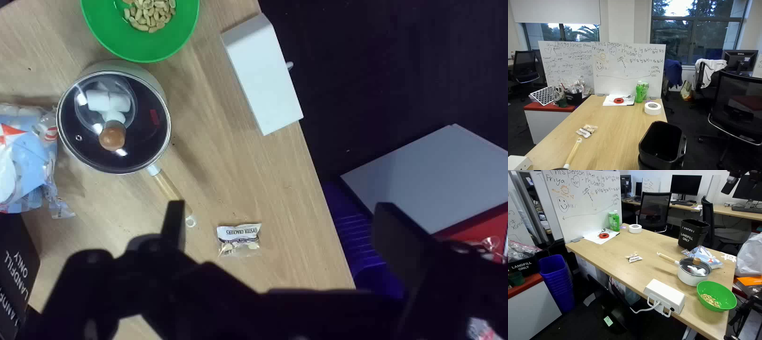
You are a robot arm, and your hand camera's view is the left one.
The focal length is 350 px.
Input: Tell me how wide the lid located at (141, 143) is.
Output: 16.2 cm
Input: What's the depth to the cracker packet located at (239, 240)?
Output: 78.6 cm
